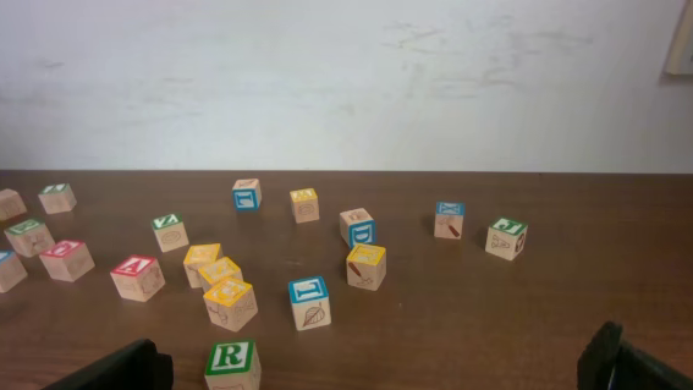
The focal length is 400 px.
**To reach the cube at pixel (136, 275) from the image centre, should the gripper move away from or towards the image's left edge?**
Towards.

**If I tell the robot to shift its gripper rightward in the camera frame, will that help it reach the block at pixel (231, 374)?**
No.

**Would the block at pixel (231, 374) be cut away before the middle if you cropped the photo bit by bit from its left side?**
Yes.

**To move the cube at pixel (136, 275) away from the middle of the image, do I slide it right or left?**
Left.

